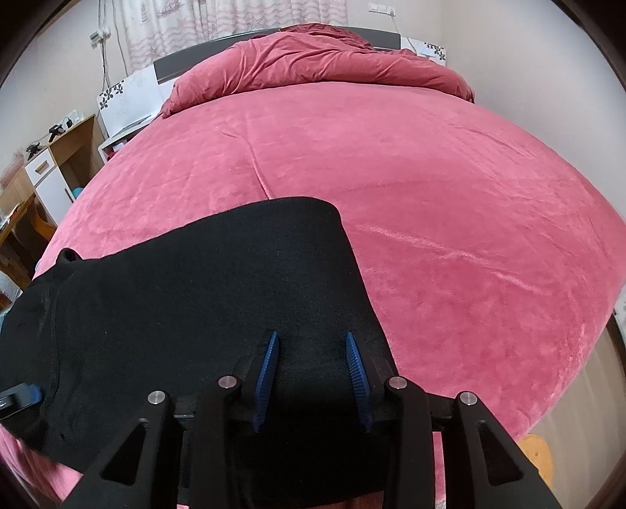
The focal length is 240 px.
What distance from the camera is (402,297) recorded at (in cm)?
15.8

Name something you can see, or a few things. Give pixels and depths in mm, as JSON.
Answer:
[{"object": "pink bed", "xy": [430, 188], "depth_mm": 239}]

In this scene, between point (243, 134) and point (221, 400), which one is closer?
point (221, 400)

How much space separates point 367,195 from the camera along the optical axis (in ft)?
0.759

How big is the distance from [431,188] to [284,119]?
0.333 meters

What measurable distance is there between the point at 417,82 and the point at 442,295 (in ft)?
4.150

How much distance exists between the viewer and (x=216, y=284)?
0.152 meters

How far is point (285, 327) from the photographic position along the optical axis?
0.130 m

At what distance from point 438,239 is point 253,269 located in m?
0.156

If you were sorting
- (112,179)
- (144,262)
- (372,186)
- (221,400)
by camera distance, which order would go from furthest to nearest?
(112,179)
(372,186)
(144,262)
(221,400)

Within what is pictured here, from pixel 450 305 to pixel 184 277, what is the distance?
193 mm

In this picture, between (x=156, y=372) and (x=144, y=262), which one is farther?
(x=144, y=262)

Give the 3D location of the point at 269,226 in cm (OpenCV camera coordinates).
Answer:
(-3.1, -3.3, 17.8)

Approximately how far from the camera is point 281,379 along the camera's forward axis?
0.107 m

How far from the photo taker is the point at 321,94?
0.582 m

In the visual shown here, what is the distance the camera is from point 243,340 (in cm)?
12.9

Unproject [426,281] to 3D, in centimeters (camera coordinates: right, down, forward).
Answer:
(8.6, 0.8, 16.5)

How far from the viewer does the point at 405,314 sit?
0.150m
